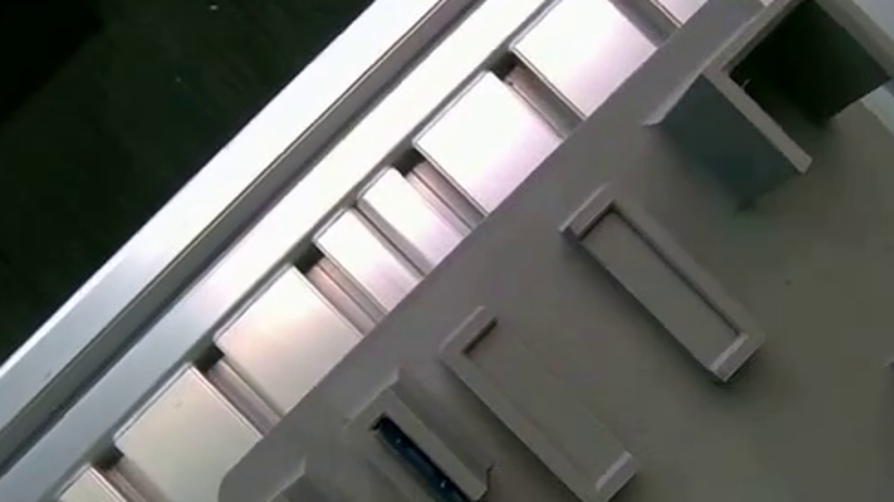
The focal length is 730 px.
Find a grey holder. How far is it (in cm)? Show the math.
Location: (642, 257)
Edges: (585, 203), (746, 358)
Span in pixels = √((746 − 585)² + (358 − 203)²) = 223 px
Actual span ≈ 5.8 cm
Distance = focal length × actual span ÷ span in pixels = 730 × 5.8 ÷ 223 = 19.0 cm
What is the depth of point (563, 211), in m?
0.200
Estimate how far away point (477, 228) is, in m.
0.200
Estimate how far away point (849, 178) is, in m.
0.202
